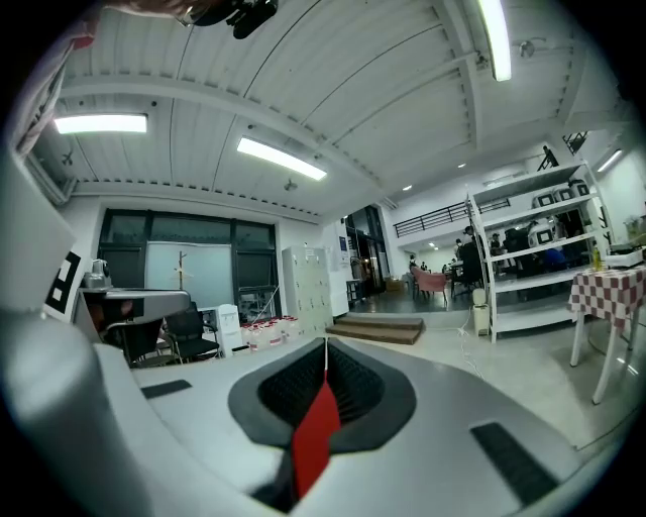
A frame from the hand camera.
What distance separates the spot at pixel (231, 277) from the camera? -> Roughly 2.805 meters.
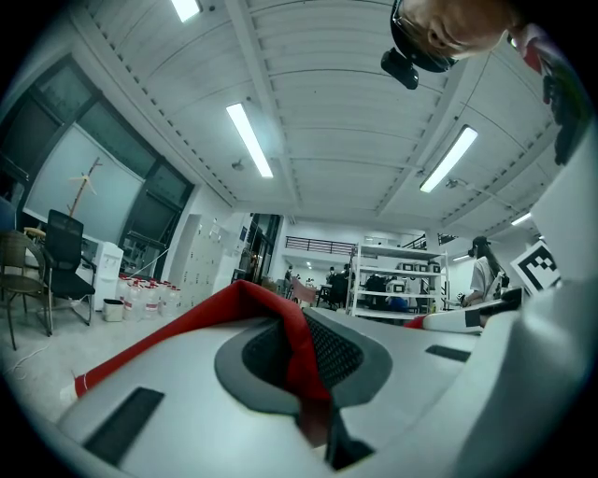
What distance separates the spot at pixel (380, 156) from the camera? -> Roughly 1.829 meters.
